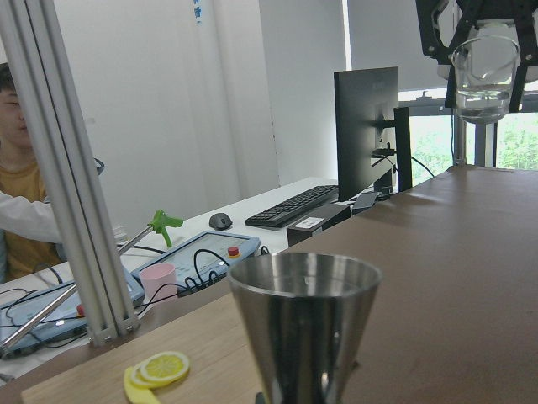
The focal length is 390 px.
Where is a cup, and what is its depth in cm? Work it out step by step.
Location: (484, 61)
Edges: (485, 35), (485, 124)
Span in pixels = 124 - 35 = 89 px
Actual span ≈ 7.4 cm
Depth = focal length · actual span / span in pixels = 390 · 7.4 / 89 = 32.4 cm
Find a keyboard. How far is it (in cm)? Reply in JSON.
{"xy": [275, 216], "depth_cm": 128.4}
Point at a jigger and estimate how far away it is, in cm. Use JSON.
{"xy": [303, 303], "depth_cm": 11.9}
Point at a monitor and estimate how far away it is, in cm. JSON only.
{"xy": [368, 126], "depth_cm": 107.7}
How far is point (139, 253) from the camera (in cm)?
115.1
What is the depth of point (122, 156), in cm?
251.6
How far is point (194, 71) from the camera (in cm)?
265.7
